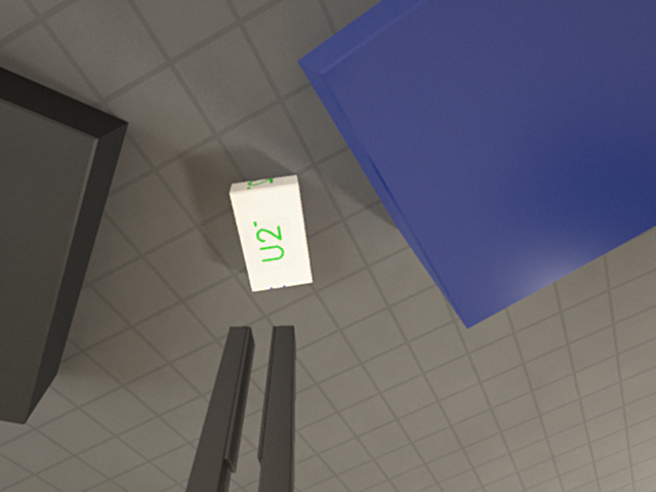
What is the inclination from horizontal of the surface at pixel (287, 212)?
0°

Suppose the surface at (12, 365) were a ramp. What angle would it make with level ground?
0°

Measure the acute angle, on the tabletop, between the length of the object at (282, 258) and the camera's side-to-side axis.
84°

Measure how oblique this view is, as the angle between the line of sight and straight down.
29°

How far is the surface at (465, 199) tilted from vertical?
90°

